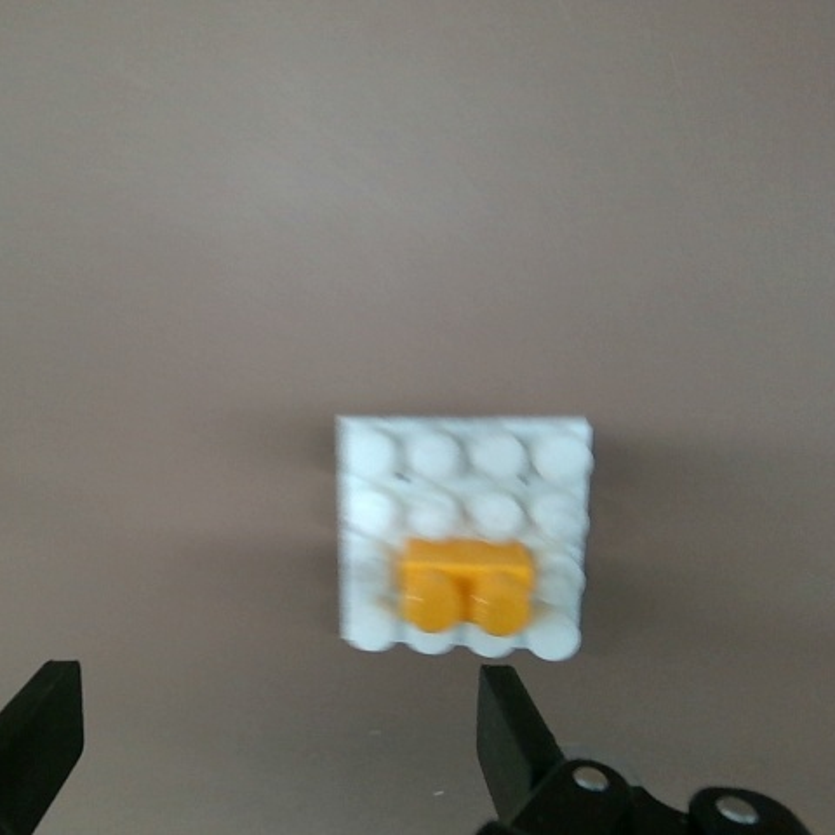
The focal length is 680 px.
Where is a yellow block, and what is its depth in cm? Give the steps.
Location: (463, 585)
Edge pixels: (398, 582), (535, 589)
Span in the image = sqrt((535 - 398)**2 + (589 - 582)**2) = 137 px
Real span ~ 6.5 cm
Distance = focal length * real span / span in the image = 680 * 6.5 / 137 = 32.3 cm
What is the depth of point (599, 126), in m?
0.316
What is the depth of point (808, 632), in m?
0.351
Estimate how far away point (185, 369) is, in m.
0.367
